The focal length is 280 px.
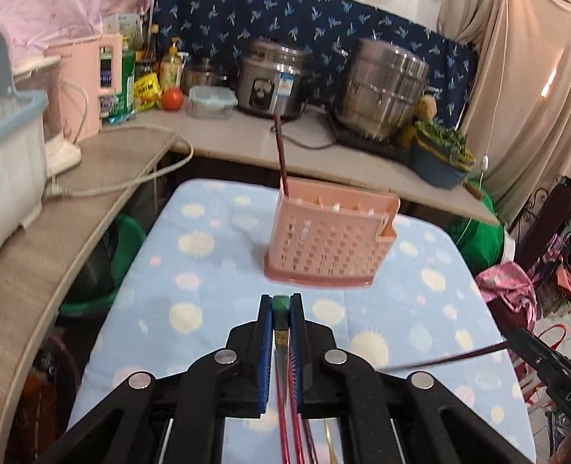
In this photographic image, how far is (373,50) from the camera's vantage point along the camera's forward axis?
69.6 centimetres

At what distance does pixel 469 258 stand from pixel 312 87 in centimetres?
99.5

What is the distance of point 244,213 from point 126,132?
369 millimetres

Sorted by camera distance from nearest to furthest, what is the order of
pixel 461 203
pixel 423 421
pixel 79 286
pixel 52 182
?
pixel 423 421 < pixel 52 182 < pixel 79 286 < pixel 461 203

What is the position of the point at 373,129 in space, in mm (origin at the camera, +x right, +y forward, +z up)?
(285, 835, 331)

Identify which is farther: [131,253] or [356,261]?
[131,253]

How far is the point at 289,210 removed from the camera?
13.91 inches

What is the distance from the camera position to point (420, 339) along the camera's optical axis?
0.386 metres

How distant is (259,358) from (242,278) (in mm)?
349

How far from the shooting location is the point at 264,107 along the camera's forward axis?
857 millimetres

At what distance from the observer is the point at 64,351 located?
395 millimetres

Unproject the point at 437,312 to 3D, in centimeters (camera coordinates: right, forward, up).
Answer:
(27.3, 43.7, -14.5)

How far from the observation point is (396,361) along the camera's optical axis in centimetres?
35.3

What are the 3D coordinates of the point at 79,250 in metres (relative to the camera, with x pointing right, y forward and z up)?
(-0.270, 0.296, -0.025)

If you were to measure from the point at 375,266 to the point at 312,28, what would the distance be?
98.9 cm

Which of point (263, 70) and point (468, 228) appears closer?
point (263, 70)

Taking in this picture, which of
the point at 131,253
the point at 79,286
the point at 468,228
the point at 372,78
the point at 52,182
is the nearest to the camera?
the point at 52,182

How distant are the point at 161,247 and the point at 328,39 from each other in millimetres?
1025

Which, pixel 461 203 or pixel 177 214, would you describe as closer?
pixel 177 214

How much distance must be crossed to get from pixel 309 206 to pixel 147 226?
1.896 ft

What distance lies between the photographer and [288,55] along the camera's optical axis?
0.772m

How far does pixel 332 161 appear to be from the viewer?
75.2 centimetres

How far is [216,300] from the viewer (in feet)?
1.239
